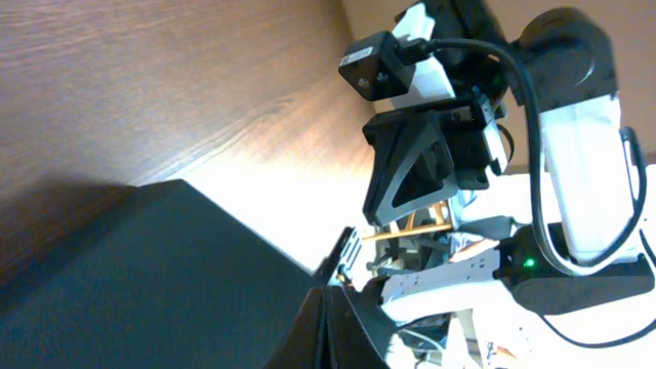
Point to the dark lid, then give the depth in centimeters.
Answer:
[122,277], 27.0 centimeters

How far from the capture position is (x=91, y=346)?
24.7 centimetres

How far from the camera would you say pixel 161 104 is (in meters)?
0.401

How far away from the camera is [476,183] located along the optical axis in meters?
0.244

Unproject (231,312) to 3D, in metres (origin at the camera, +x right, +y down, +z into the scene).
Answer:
(-0.101, 0.130, 0.339)

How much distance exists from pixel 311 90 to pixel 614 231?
544 mm

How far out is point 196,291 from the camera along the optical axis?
1.043 ft

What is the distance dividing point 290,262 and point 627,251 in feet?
1.151

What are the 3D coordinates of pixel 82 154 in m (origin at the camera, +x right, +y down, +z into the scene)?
(-0.245, -0.031, 0.327)

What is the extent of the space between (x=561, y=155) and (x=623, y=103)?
59.6 centimetres

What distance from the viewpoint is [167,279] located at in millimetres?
300

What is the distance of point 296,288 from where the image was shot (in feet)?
1.380

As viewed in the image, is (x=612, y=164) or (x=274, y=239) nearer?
(x=612, y=164)

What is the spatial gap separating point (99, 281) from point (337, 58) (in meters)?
0.689

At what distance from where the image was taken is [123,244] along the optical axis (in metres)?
0.273

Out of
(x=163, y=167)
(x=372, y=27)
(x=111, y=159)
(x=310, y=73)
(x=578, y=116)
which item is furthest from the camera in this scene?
(x=372, y=27)

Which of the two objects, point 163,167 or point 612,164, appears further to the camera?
point 163,167

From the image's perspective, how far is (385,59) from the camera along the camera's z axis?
0.219 metres
